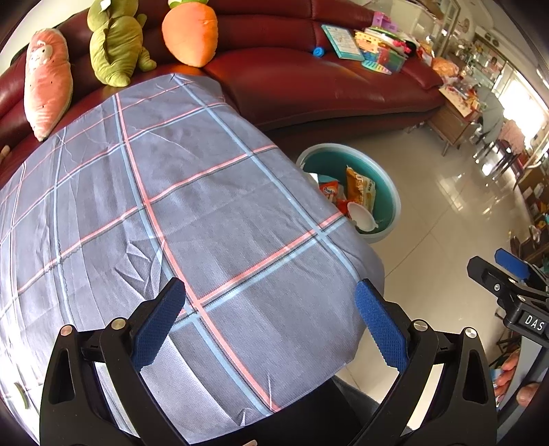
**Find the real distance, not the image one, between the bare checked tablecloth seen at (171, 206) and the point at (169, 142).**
~130 millimetres

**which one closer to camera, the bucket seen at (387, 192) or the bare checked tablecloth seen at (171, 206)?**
the bare checked tablecloth

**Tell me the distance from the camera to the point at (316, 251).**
~242 millimetres

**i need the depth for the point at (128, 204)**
~242 millimetres

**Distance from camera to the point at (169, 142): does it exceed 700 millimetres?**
no

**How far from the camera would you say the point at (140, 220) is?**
~234 millimetres

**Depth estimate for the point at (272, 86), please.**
~577 millimetres

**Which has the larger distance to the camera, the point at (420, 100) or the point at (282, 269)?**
the point at (420, 100)

